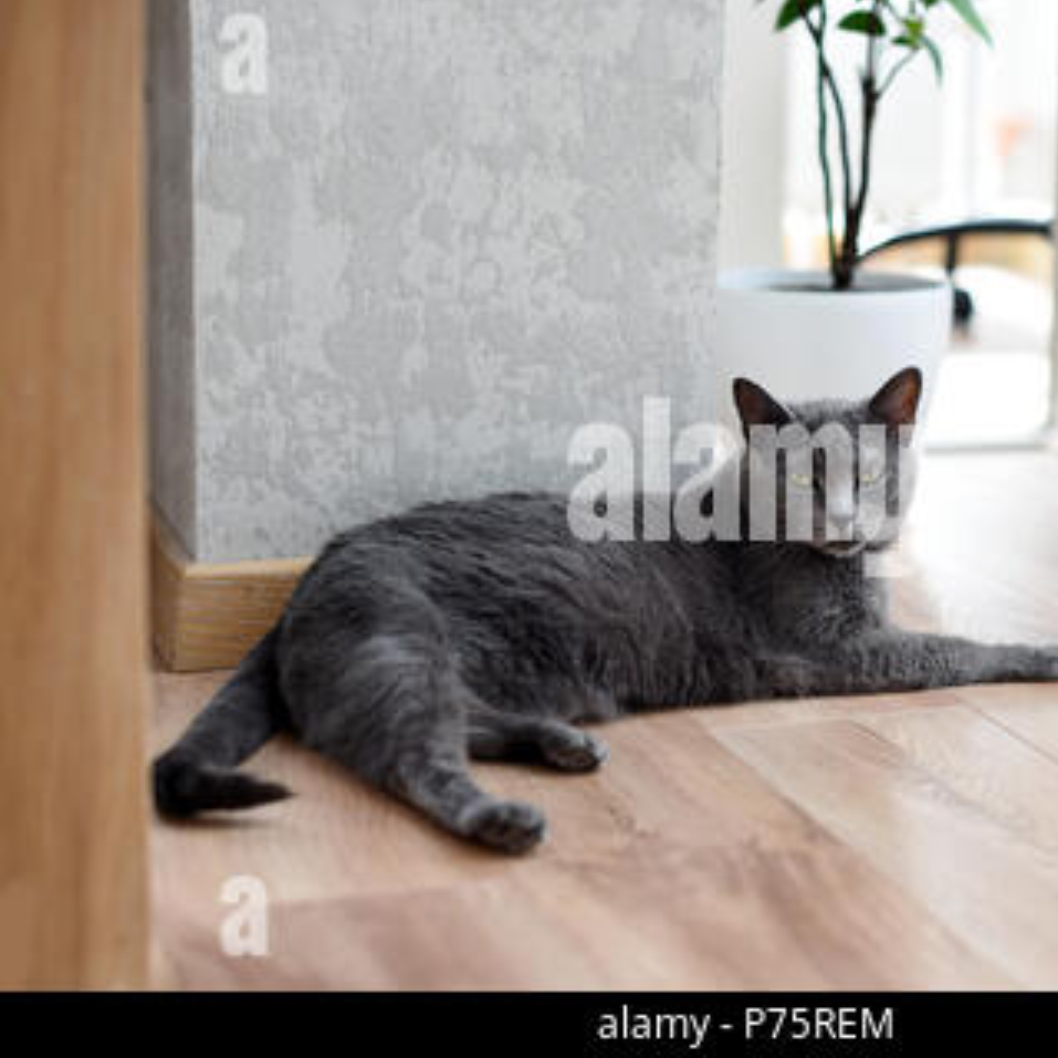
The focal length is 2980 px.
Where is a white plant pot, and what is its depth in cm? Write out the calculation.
Location: (827, 333)
Edge pixels: (718, 339), (950, 326)
Size in pixels = sqrt((950 - 718)^2 + (339 - 326)^2) = 232 px
Physical size ≈ 18.9 cm
Distance from the camera = focal length * physical size / size in pixels = 2980 * 18.9 / 232 = 242.8 cm
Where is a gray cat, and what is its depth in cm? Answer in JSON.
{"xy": [585, 628], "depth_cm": 204.4}
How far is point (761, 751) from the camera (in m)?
2.012
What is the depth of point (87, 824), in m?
1.627
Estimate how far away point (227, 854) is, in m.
1.836
